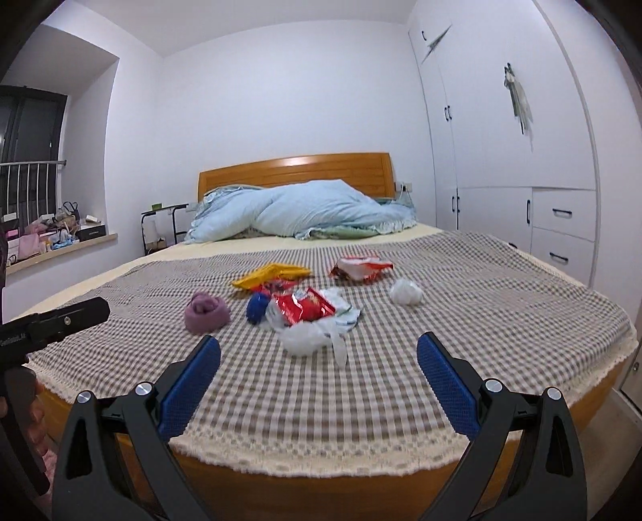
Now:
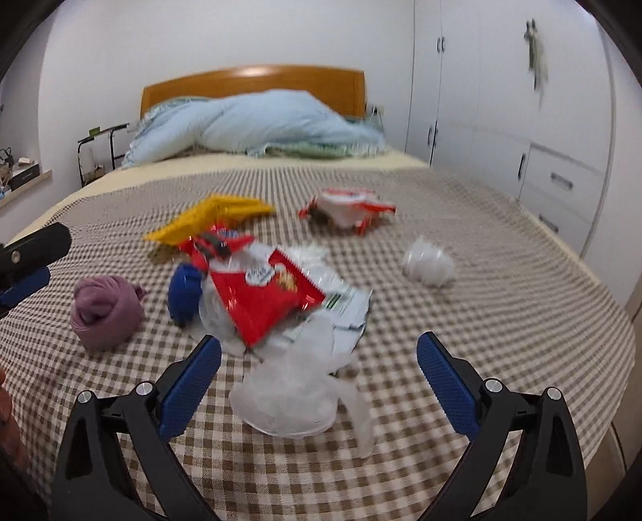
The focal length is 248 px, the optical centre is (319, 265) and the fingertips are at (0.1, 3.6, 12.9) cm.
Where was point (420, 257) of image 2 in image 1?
[398, 288]
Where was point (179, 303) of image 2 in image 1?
[255, 308]
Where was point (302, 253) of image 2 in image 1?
[326, 291]
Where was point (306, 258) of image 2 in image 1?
[328, 294]
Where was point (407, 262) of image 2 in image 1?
[391, 293]
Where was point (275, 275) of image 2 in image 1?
[307, 296]
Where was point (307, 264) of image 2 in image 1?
[328, 296]
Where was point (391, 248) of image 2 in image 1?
[386, 289]
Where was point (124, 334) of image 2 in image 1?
[220, 323]
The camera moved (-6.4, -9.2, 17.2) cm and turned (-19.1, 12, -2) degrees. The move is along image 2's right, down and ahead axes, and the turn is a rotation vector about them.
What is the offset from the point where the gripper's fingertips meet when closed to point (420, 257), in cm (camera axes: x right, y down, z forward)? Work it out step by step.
Match in image 1: (398, 288)
Lens distortion: small
With the camera's turn undone = (398, 288) rotated by (19.1, -12, 2) degrees = (345, 206)
Shift in x = 345 - 420 = -75 px
Pixels from centre = 345 - 319 = 26 px
Depth = (focal length × move right - pixels from centre × move ahead) / shift = (248 × (-6.4) - 26 × 17.2) / (-75) = (-1587.2 - 447.2) / (-75) = -2034.4 / (-75) = 27.1 cm
Right of the camera ≈ 11.8 cm
Down from the camera ≈ -0.9 cm
Offset = (right, down, depth) - fingertips = (11.8, -0.9, 27.1) - (0.1, 3.6, 12.9) = (11.7, -4.5, 14.2) cm
Would the fingertips close on that exact spot? no
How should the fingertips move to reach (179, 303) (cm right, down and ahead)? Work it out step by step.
Match in image 1: (255, 308)
Lens distortion: large, but it has little effect on this depth
With the camera's turn undone = (255, 308) rotated by (19.1, -12, 2) degrees = (195, 221)
Shift in y = 221 - 303 = -82 px
Pixels from centre = 221 - 265 = -44 px
Depth = (focal length × move down - pixels from centre × move ahead) / shift = (248 × (-9.2) - (-44) × 17.2) / (-82) = (-2281.6 - (-756.8)) / (-82) = -1524.8 / (-82) = 18.6 cm
Right of the camera ≈ -12.1 cm
Down from the camera ≈ 3.3 cm
Offset = (right, down, depth) - fingertips = (-12.1, 3.3, 18.6) - (0.1, 3.6, 12.9) = (-12.2, -0.3, 5.7) cm
Would the fingertips close on that exact spot? no
